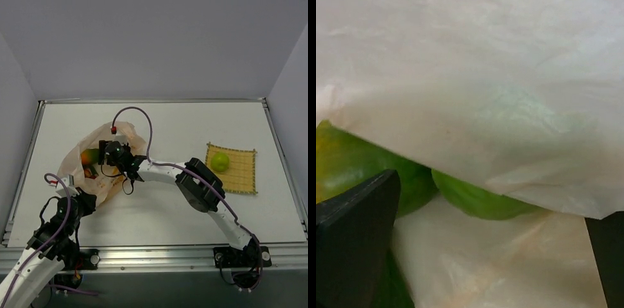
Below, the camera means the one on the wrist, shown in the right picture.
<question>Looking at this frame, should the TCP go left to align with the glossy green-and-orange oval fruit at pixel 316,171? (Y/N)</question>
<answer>Y</answer>
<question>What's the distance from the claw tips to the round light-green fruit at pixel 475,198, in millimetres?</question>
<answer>Approx. 14 mm</answer>
